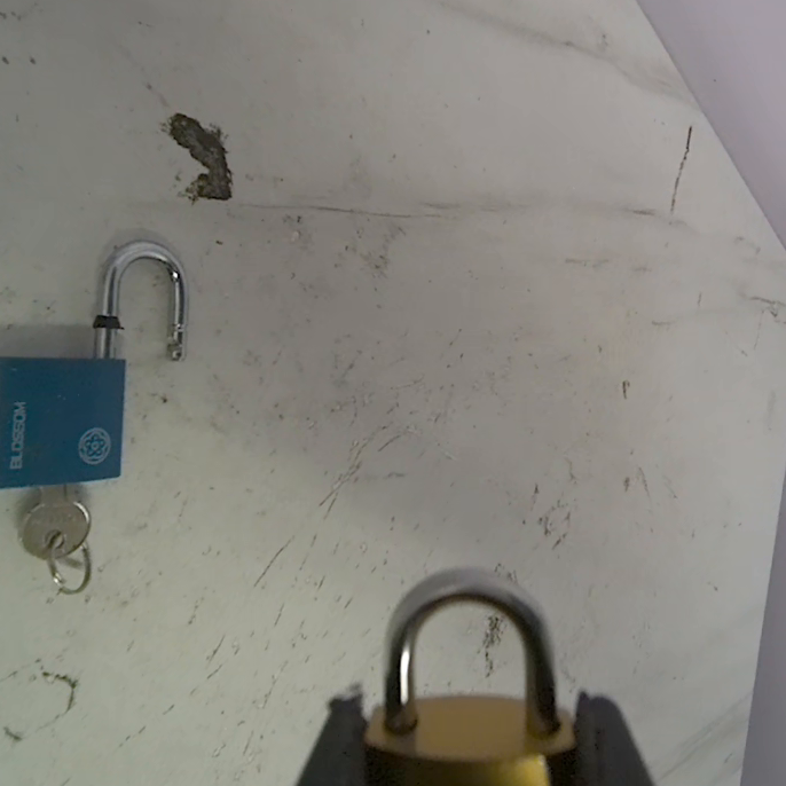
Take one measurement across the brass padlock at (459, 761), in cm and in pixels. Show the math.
Physical size ≈ 2.2 cm
Edge pixels: (368, 761), (572, 761)
Apparent size = 572 - 368 = 204 px
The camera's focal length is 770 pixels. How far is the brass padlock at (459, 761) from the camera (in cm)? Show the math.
Depth = focal length × physical size / apparent size = 770 × 2.2 / 204 = 8.3 cm
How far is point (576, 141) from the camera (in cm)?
45.6
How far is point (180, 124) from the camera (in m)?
0.271
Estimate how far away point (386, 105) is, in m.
0.345
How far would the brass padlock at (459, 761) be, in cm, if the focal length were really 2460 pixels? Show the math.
Depth = focal length × physical size / apparent size = 2460 × 2.2 / 204 = 26.5 cm
